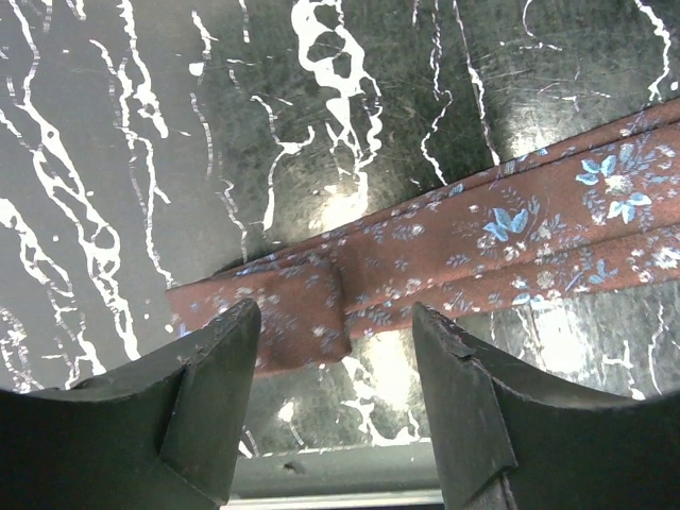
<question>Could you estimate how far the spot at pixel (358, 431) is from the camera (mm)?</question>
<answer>205 millimeters</answer>
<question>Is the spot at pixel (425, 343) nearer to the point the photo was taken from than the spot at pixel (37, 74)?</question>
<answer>yep</answer>
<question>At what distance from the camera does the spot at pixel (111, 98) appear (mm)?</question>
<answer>204 millimeters</answer>
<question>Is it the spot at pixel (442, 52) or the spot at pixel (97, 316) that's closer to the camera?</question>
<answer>the spot at pixel (442, 52)</answer>
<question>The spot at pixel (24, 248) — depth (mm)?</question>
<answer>243 millimeters</answer>
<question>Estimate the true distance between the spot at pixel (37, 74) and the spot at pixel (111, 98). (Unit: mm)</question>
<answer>47 millimeters</answer>
